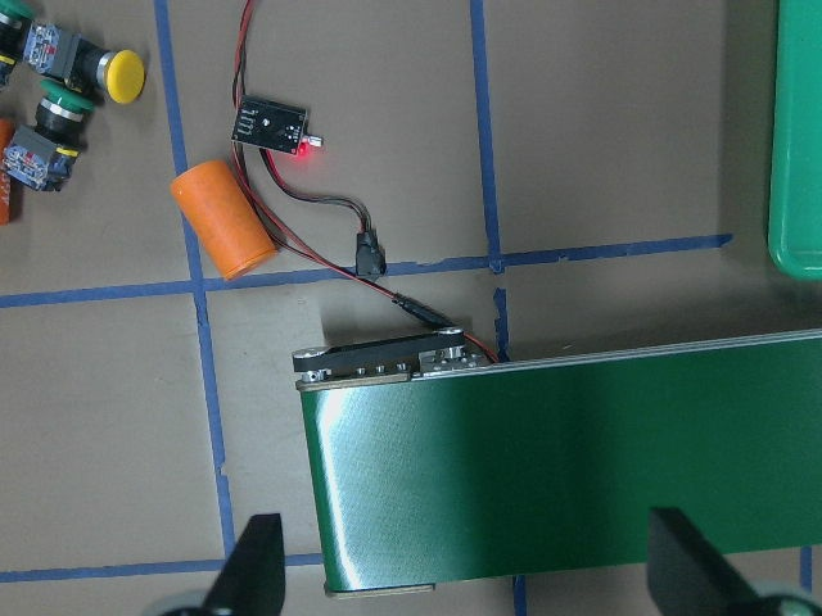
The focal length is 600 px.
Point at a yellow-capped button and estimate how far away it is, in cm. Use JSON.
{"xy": [126, 71], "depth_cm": 41.3}
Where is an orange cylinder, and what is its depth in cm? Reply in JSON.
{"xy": [212, 202], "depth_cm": 41.9}
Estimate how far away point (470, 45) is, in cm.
42.4
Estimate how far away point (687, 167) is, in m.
0.44
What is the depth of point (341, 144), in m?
0.44
